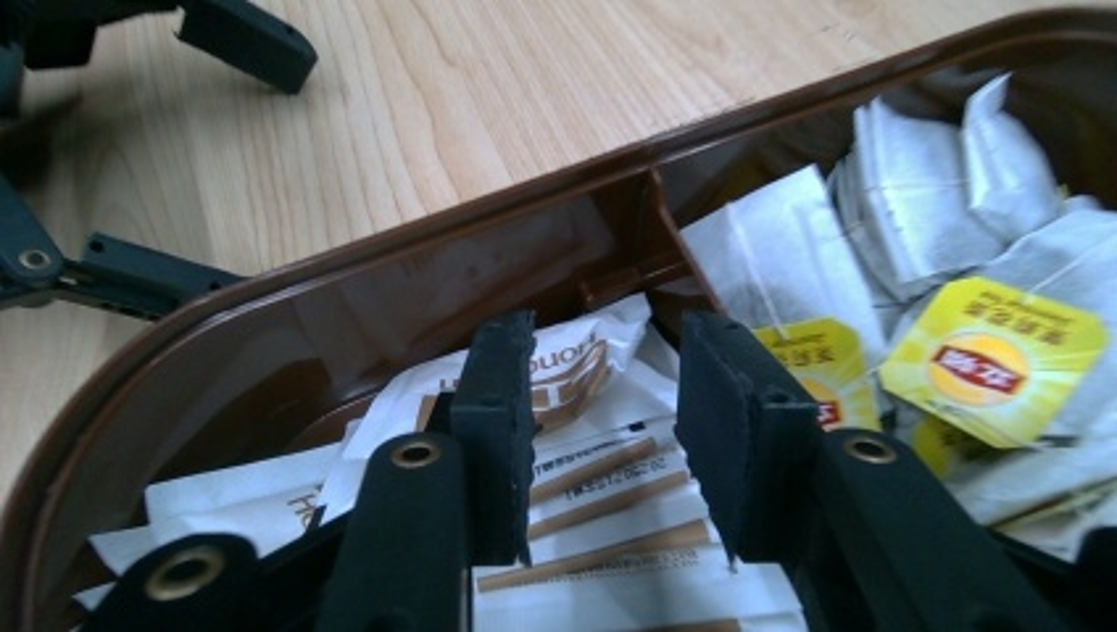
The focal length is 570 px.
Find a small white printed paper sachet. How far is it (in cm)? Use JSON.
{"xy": [1010, 177], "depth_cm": 12.8}
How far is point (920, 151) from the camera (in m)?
0.129
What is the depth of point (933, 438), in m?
0.112
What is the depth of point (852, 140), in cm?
12.8
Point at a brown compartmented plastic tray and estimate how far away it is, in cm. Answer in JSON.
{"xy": [230, 388], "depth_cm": 11.8}
